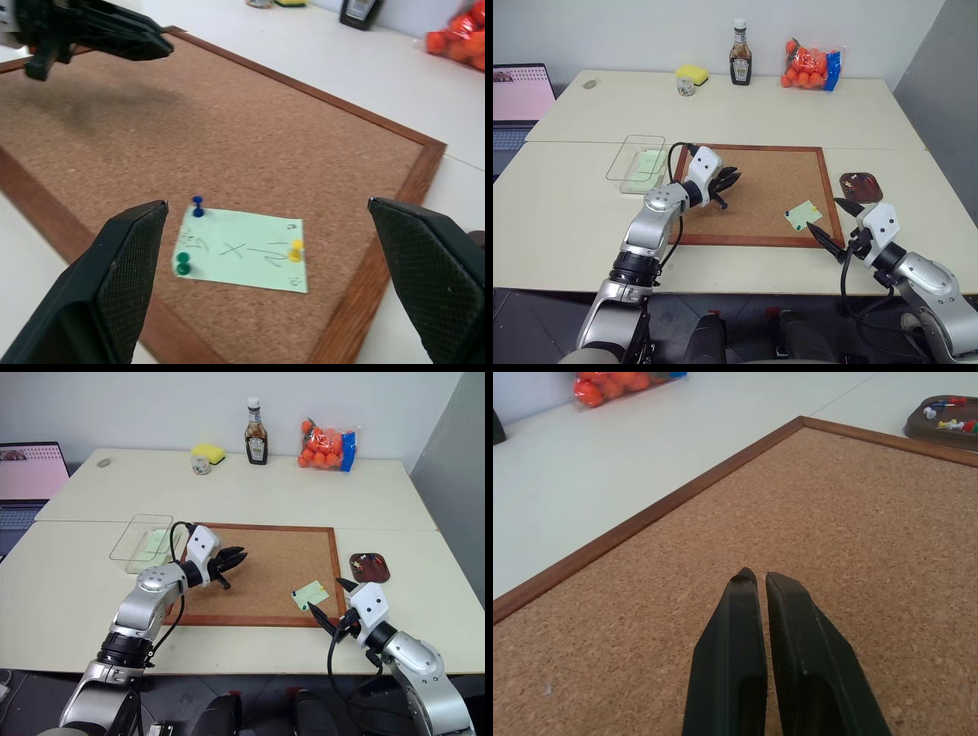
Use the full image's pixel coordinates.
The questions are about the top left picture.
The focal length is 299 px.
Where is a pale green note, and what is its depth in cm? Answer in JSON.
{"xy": [243, 254], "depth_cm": 17.3}
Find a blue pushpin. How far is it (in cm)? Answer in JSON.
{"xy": [197, 204], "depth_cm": 18.6}
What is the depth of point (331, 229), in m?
0.194
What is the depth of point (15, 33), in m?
0.223
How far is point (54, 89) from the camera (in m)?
0.276
